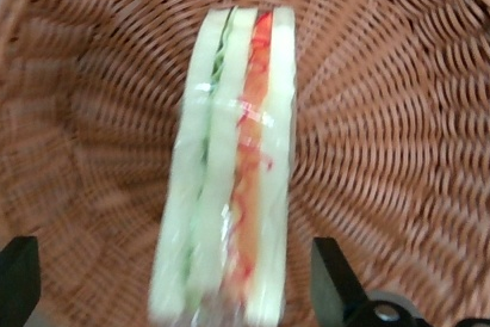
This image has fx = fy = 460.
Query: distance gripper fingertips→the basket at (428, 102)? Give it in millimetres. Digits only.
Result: 174
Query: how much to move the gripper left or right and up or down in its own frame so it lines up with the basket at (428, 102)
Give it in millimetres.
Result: 136 to the right, 32 up
